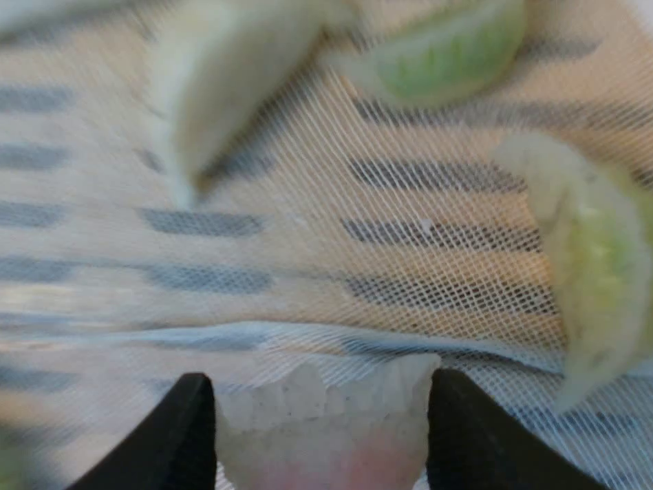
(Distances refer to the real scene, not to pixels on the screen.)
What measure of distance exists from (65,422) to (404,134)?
0.348ft

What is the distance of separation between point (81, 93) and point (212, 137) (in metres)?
0.041

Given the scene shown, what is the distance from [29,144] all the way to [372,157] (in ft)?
0.271

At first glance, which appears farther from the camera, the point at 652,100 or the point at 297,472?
the point at 652,100

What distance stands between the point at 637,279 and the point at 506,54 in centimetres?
5.2

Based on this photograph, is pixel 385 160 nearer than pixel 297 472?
No

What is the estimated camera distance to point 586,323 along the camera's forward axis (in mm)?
136

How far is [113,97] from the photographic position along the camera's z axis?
5.83 inches

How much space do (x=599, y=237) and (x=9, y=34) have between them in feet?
0.452

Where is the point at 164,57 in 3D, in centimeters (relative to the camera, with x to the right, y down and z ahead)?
(-3.2, -3.7, 12.4)

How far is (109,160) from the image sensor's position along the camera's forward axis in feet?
0.489

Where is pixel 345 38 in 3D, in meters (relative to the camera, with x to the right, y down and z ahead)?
(0.004, -0.046, 0.139)

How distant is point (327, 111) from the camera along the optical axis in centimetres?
14.5

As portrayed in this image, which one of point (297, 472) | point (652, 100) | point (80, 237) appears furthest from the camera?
point (80, 237)

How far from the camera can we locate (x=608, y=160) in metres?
0.132

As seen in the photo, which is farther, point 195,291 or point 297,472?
point 195,291

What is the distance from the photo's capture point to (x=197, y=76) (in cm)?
12.4

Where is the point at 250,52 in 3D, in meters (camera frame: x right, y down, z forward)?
(-0.016, -0.040, 0.130)

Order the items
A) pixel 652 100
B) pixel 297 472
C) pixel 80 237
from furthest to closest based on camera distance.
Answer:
pixel 80 237, pixel 652 100, pixel 297 472

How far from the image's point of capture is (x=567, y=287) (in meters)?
0.137

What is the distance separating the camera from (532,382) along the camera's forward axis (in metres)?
0.144

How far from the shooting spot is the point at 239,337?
152mm

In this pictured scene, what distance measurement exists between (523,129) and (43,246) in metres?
0.115
